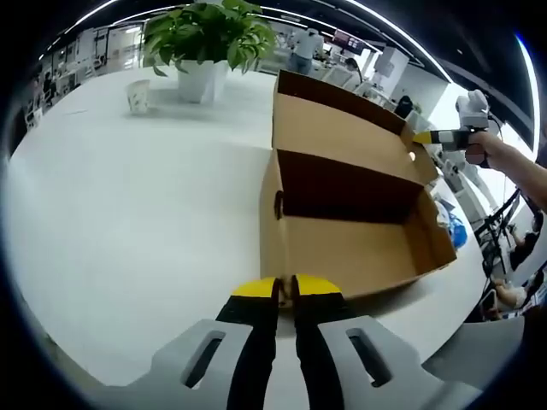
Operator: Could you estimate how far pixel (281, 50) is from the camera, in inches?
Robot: approx. 89.2 inches
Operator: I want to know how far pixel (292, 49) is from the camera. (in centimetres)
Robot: approx. 208.6 centimetres
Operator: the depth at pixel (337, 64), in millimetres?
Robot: approx. 2440 millimetres
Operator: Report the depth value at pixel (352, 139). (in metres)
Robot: approx. 0.260 metres
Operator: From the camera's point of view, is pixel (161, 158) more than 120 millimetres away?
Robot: yes
